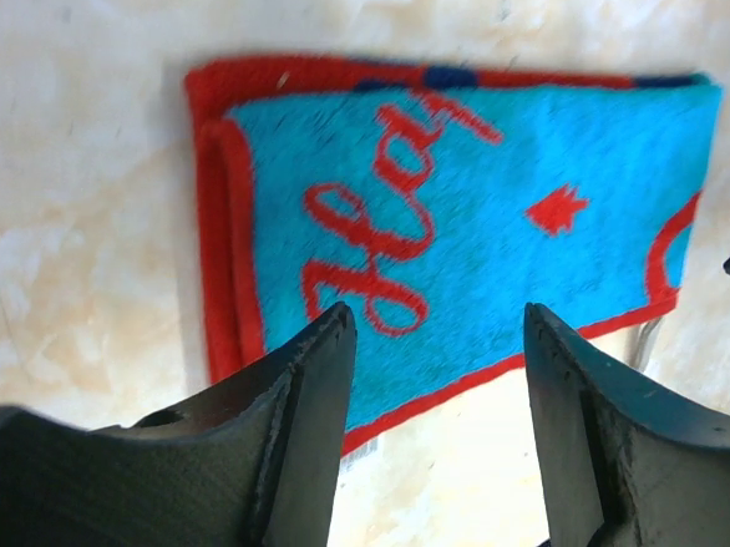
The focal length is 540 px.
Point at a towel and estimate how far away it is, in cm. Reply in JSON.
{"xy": [435, 192], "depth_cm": 18.8}
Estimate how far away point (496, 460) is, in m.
0.286
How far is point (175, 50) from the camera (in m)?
0.139
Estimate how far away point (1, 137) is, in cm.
12.4
